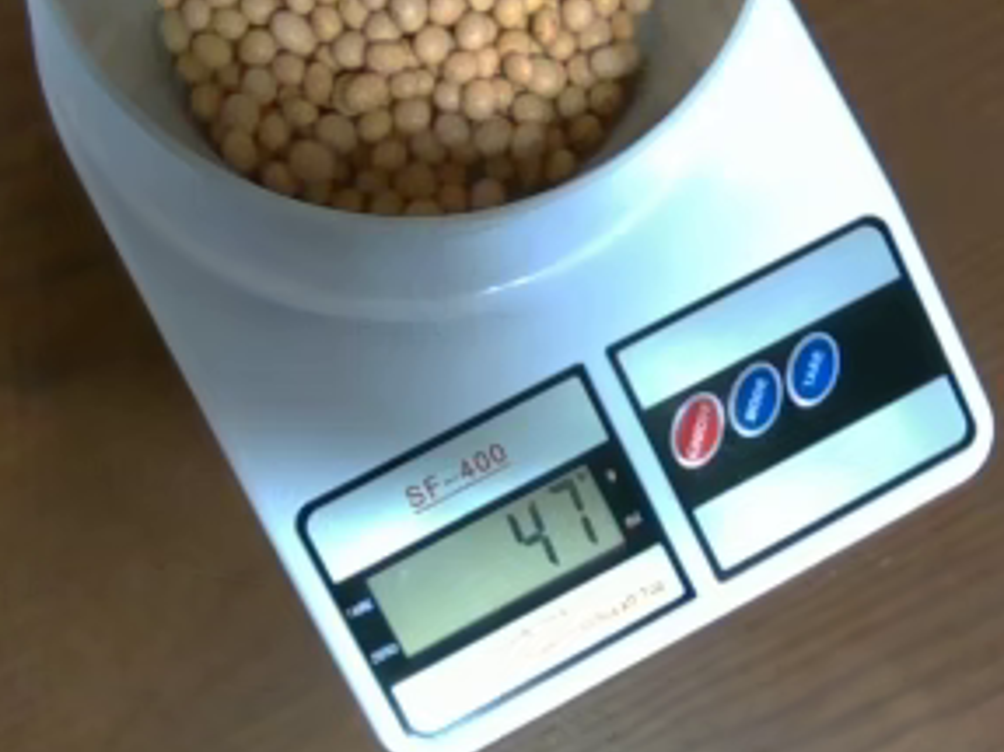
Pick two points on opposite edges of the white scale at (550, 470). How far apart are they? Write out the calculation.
Real size ≈ 15.0 cm
Edges: (232, 459), (858, 132)
Apparent size = √((858 - 232)² + (459 - 132)²) = 706 px
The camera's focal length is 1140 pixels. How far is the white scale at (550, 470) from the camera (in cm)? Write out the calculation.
Distance from the camera = focal length × real size / apparent size = 1140 × 15.0 / 706 = 24.2 cm
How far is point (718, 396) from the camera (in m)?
0.241
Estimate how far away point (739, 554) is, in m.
0.244
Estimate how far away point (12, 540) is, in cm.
24.6
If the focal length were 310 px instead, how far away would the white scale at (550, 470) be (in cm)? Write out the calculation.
Distance from the camera = focal length × real size / apparent size = 310 × 15.0 / 706 = 6.6 cm
